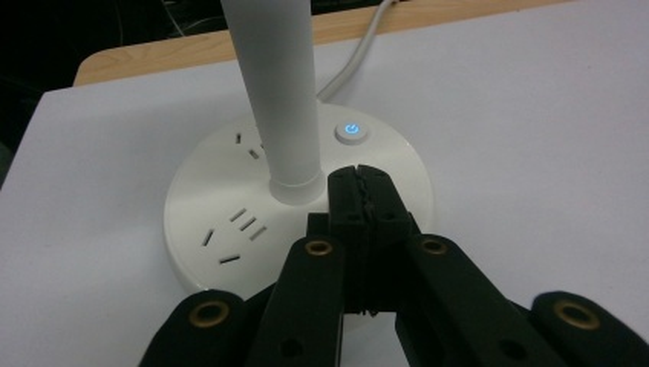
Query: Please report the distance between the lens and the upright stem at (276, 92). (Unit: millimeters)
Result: Approx. 98 mm
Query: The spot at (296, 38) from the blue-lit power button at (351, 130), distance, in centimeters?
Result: Approx. 7.7 cm
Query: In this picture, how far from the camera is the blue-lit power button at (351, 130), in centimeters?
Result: Approx. 16.2 cm
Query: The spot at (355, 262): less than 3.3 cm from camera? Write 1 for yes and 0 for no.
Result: 0
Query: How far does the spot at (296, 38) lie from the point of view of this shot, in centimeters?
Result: Approx. 8.8 cm
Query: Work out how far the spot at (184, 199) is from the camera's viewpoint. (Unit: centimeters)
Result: Approx. 14.3 cm
